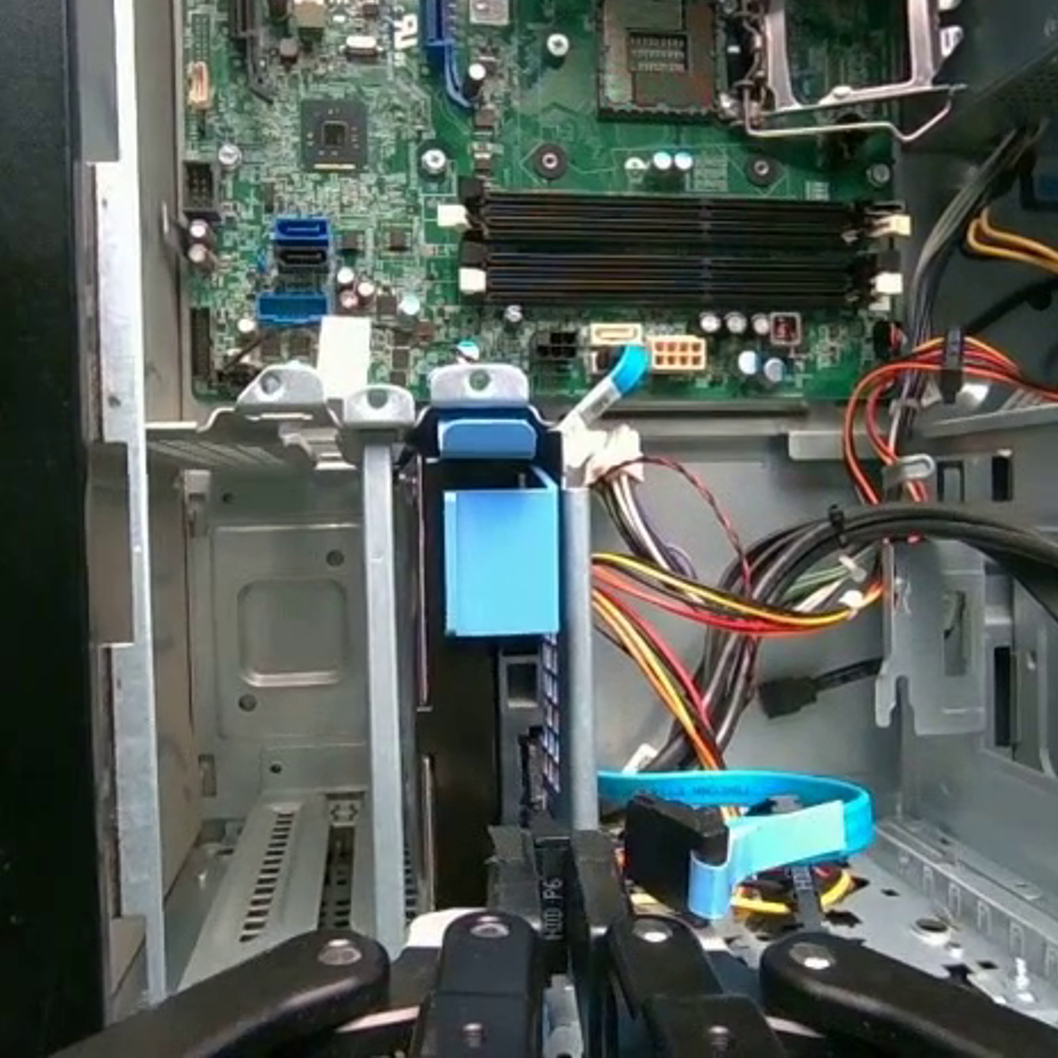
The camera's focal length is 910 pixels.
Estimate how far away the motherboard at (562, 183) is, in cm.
30.9
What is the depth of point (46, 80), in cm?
13.3
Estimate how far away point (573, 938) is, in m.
0.133
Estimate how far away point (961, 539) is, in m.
0.256
